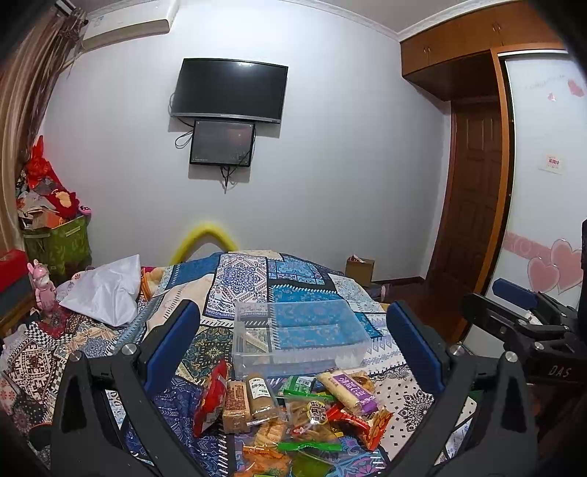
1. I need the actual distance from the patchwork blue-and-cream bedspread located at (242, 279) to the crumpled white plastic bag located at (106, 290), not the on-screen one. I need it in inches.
23.7 inches
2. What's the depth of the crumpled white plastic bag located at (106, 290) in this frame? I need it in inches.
25.8 inches
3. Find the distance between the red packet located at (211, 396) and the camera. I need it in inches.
8.3 inches
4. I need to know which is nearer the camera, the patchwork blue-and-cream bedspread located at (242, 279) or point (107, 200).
the patchwork blue-and-cream bedspread located at (242, 279)
